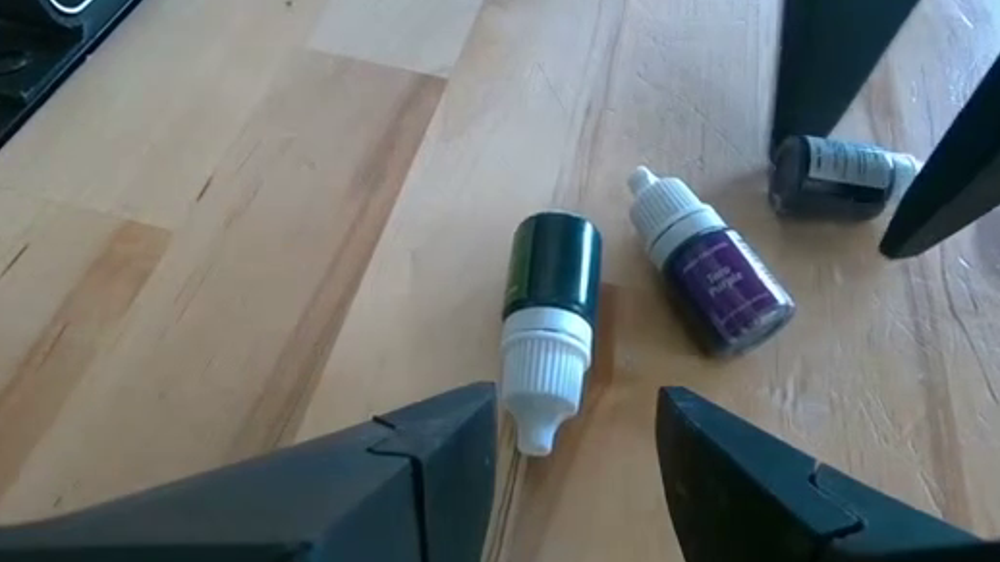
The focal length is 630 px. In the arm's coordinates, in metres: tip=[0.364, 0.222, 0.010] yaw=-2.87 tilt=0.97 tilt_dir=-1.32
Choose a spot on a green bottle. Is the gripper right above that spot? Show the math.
Green bottle: at (553, 315)
Spot straight below the gripper: (573, 449)
Gap right in the image ~ -0.005 m
Gap up in the image ~ 0.021 m
Image right, in the arm's axes = (cos(yaw), sin(yaw)) = (cos(-2.87), sin(-2.87)) = (-0.963, -0.268)
Image up, in the arm's axes = (-sin(yaw), cos(yaw)) = (0.268, -0.963)
Move = gap right * image right + gap up * image up = -0.005 * (-0.963, -0.268) + 0.021 * (0.268, -0.963) = (0.010, -0.019) m
Target = tip + move = (0.364, 0.222) + (0.010, -0.019) = (0.374, 0.203) m
Length of the move = sqrt(0.010**2 + (-0.019)**2) = 0.021 m
Lined up (within 0.02 m)? 0.021 >= 0.02, so no
